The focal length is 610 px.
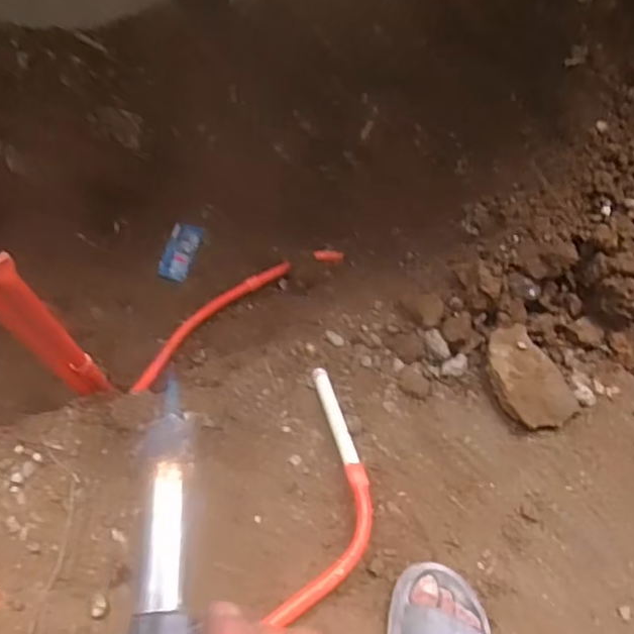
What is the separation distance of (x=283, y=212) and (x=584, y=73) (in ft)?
1.82

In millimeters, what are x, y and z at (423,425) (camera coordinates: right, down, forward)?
(149, 152, 849)

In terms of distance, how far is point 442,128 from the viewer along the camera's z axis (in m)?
1.07

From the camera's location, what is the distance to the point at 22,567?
70.4cm

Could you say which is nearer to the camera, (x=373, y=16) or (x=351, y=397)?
(x=351, y=397)

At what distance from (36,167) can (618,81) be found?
3.220 ft

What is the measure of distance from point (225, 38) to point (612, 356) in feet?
2.78

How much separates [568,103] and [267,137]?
1.703 feet

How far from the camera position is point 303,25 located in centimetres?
104.5

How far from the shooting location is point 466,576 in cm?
73.9

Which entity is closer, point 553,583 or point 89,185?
point 553,583

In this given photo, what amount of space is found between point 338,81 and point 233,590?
2.732 ft

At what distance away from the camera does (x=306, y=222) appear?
3.798 feet

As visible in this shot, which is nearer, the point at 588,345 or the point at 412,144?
the point at 588,345

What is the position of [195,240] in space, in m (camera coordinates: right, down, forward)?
(-0.234, -0.147, 1.164)

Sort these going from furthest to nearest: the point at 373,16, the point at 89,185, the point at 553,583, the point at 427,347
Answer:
1. the point at 89,185
2. the point at 373,16
3. the point at 427,347
4. the point at 553,583

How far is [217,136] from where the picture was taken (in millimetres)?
1135

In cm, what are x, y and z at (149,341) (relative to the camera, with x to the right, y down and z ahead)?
(-30.4, 4.5, 110.6)

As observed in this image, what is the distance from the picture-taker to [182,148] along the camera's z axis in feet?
3.75

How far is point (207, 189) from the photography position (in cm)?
115.5

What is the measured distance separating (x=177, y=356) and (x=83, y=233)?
29.9cm

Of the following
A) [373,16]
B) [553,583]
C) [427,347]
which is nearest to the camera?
[553,583]

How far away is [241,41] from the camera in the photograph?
42.41 inches
